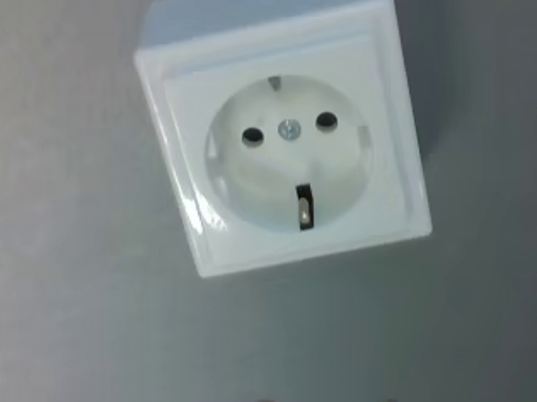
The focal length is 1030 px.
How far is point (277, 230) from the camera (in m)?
0.252
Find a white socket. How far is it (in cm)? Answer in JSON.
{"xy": [273, 74], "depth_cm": 23.1}
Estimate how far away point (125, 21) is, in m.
0.274
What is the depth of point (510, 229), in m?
0.307
